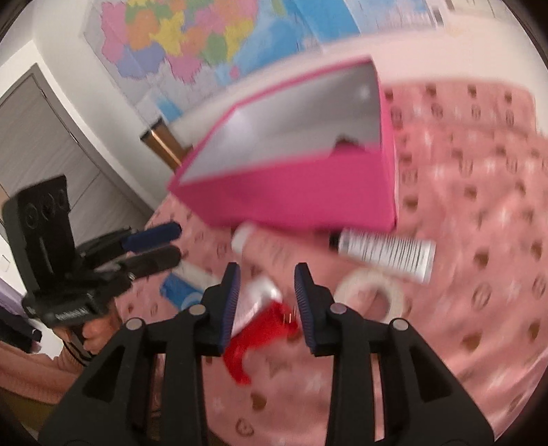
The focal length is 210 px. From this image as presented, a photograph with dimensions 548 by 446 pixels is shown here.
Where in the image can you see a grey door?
[43, 144]

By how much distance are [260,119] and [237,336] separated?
15.32 inches

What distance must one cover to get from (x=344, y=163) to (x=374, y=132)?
203mm

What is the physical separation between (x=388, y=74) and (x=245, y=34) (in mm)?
270

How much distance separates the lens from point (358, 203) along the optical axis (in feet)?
0.543

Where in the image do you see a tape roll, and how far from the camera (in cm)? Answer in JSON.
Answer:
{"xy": [372, 296], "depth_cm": 16.1}

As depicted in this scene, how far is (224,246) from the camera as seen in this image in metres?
0.301

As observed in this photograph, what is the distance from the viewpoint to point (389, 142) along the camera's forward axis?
161mm

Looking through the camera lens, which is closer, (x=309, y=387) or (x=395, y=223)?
(x=309, y=387)

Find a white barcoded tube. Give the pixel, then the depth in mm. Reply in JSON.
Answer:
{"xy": [386, 255], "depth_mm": 165}

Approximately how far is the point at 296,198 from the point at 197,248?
0.699 feet

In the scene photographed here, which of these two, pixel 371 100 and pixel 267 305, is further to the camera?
pixel 371 100

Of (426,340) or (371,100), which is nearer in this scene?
(426,340)

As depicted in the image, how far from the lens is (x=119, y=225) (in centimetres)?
119.5

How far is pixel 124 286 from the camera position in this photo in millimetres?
112

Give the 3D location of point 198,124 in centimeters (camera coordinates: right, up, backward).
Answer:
(-22.4, 29.2, -56.0)

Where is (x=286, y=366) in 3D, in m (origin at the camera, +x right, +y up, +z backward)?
(0.012, -0.125, -0.156)

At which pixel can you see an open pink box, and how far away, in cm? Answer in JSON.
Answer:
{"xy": [292, 192], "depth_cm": 18.4}

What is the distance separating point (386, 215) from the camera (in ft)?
0.541

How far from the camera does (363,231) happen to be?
0.194 metres

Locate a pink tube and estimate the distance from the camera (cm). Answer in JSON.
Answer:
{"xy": [266, 253], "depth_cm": 21.8}

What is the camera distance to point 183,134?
2.053ft
